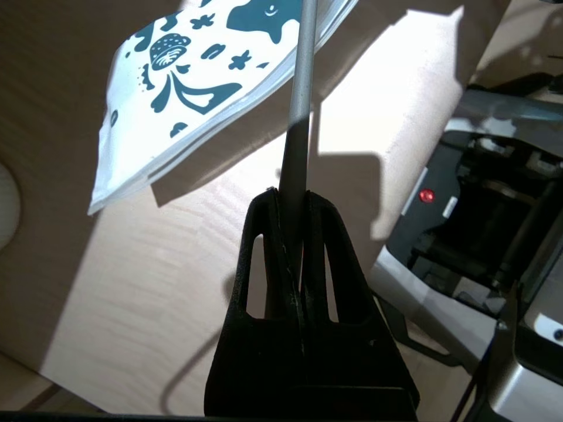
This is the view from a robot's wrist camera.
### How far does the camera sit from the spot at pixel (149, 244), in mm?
284

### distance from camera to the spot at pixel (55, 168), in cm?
28.6

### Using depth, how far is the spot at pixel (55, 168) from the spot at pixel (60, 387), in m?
0.184

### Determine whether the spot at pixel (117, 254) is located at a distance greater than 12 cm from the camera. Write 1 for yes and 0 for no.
1

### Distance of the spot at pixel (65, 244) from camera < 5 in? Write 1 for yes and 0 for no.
0

